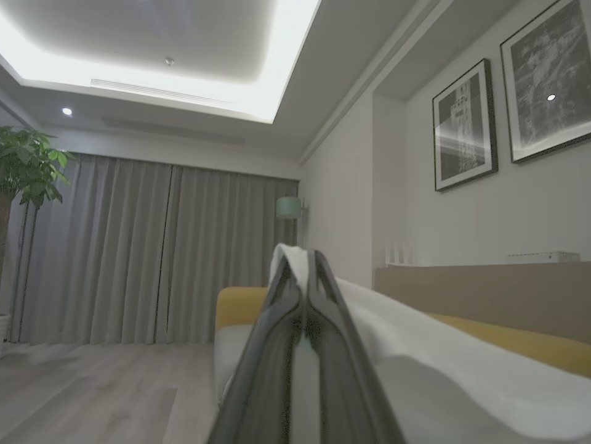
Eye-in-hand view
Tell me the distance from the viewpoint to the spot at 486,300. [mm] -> Looks like 1110 millimetres.
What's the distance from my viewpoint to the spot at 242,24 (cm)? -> 217.6 centimetres or so.
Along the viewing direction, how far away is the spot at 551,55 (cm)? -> About 120.7 centimetres from the camera.
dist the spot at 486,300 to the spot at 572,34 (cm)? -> That's roughly 110.2 centimetres.
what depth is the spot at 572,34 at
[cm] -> 113.1 centimetres from the camera.
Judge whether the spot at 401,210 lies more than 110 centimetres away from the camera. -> Yes
